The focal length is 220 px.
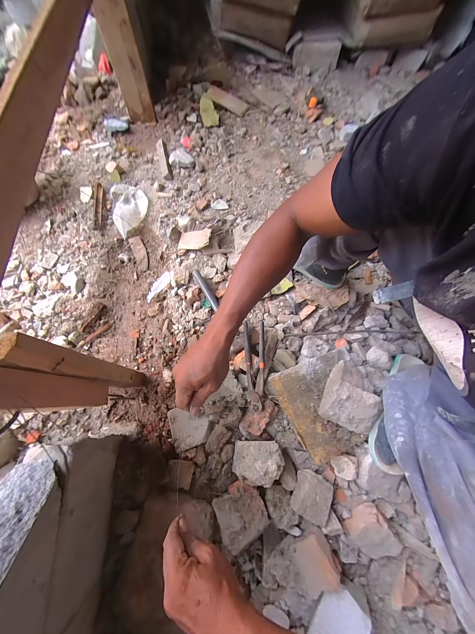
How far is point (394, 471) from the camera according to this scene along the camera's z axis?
0.442 m

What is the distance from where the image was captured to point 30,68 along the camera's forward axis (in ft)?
0.901

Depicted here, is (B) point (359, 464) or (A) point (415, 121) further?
(B) point (359, 464)

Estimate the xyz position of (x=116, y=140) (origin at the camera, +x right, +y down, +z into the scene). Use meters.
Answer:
(-0.478, -0.697, 0.859)

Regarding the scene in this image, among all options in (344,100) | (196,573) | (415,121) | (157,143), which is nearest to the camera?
(415,121)

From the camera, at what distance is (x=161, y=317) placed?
64.6 centimetres

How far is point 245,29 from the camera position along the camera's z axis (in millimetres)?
958

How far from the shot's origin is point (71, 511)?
32.9 cm

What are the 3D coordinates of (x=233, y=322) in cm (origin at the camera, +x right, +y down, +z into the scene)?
(-0.7, 0.8, 33.2)

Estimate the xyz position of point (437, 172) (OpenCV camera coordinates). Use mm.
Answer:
(156, -112, 169)

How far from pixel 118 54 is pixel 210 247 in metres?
0.729

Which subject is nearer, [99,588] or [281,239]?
[281,239]

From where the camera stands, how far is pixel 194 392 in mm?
330

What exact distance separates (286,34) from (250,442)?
6.253 feet

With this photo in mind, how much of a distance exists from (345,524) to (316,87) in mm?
1709

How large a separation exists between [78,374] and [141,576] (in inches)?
15.19

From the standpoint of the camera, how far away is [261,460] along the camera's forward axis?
0.459 meters

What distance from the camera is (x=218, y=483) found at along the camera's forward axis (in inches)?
19.46

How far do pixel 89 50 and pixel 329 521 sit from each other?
1.794 metres

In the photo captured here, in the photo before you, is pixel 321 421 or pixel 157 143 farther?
pixel 157 143

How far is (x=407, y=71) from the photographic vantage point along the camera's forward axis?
3.680 ft

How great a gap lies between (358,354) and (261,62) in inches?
56.27

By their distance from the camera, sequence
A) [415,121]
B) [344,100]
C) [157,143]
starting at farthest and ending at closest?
[344,100] → [157,143] → [415,121]
